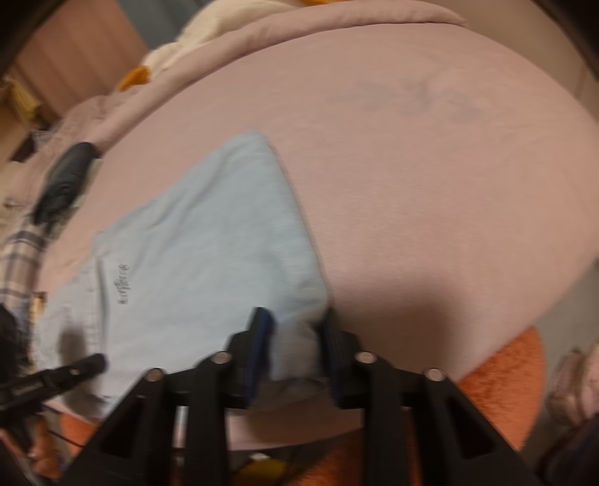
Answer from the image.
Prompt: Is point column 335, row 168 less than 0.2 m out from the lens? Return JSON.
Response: {"estimate": true}

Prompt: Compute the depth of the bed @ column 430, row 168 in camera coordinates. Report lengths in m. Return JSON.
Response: {"estimate_m": 0.140}

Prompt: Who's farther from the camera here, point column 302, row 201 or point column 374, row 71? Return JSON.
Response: {"estimate": "point column 374, row 71"}

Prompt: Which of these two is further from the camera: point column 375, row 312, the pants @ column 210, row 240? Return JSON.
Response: {"estimate": "pants @ column 210, row 240"}

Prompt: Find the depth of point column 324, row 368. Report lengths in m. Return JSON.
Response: {"estimate_m": 0.103}

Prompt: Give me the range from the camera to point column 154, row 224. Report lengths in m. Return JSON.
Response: {"estimate_m": 0.191}

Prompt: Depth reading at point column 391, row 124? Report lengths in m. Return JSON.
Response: {"estimate_m": 0.169}

